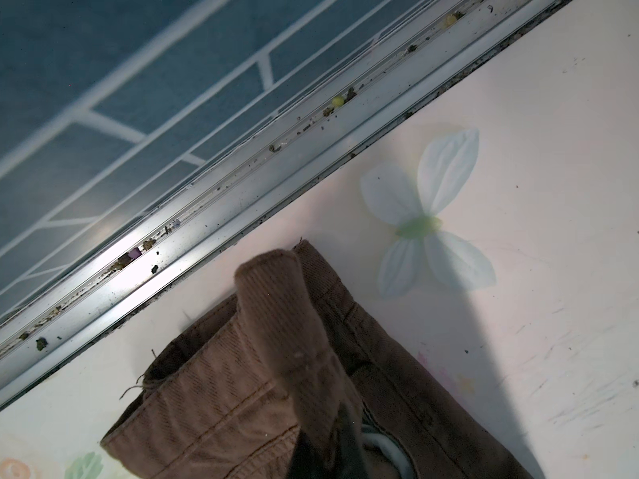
Question: I need the depth offset of point (292, 194) relative to point (15, 56), please. A rough figure will do.
Answer: 121mm

Question: From the camera, how far is point (347, 211)? A rough figure will do.
Answer: 184mm

Question: Give me the range from the camera to point (566, 272). A rough figure will do.
Answer: 200mm

Question: For this photo, is point (491, 74) or point (97, 259) closer to the camera?
Answer: point (491, 74)

